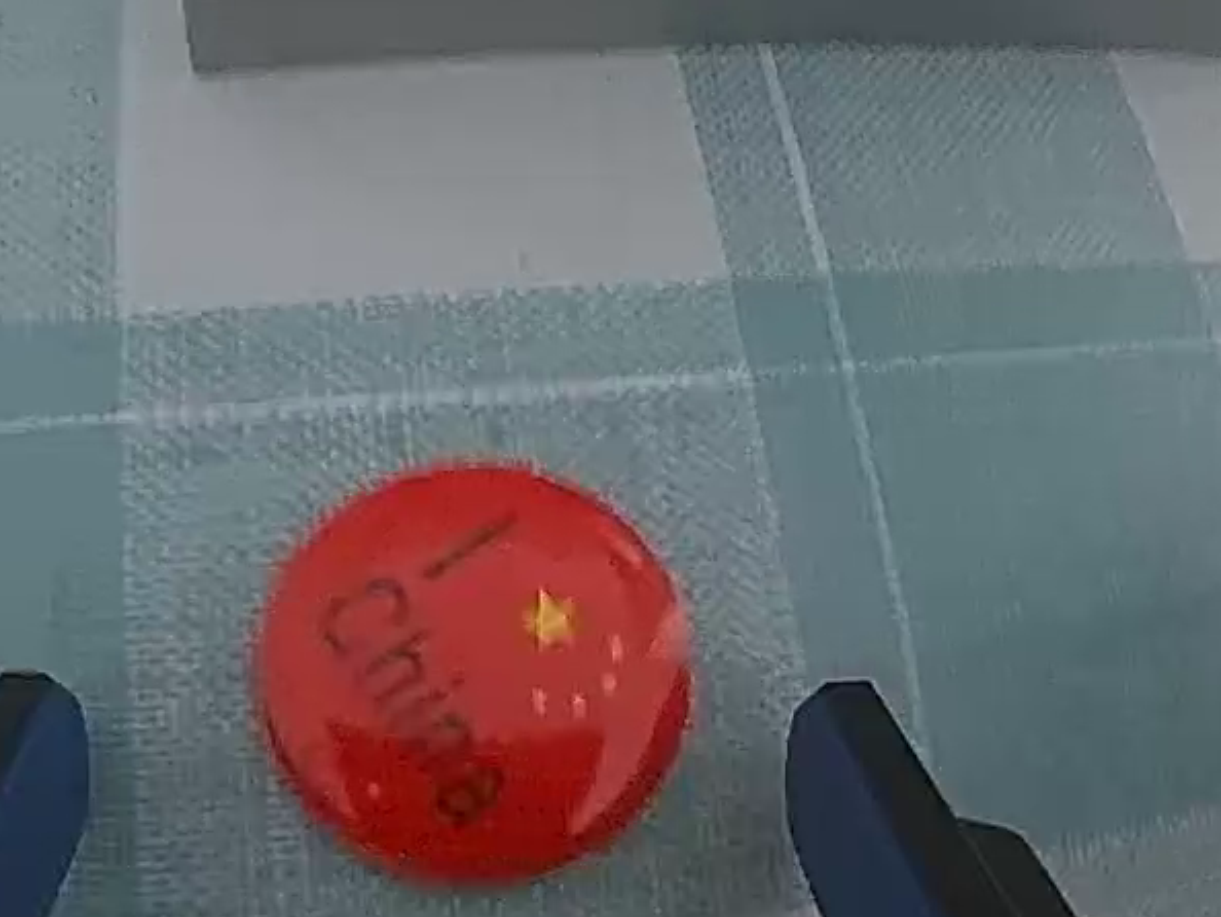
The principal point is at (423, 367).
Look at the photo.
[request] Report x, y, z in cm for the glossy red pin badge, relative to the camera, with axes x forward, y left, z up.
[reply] [12.1, -0.4, -2.7]
